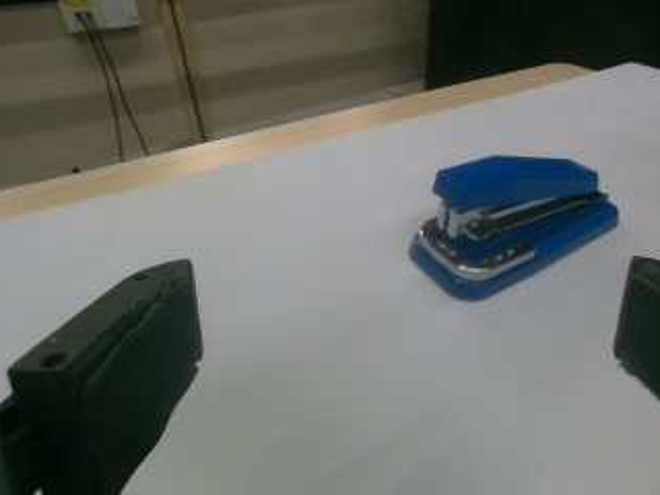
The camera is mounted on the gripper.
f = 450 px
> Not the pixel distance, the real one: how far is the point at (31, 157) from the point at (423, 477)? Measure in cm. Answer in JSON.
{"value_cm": 137}
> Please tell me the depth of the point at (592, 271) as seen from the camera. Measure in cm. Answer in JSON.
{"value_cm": 24}
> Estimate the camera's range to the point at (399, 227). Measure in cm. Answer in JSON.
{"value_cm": 28}
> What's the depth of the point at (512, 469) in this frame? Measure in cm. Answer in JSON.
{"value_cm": 16}
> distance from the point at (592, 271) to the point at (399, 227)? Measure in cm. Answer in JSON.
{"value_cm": 11}
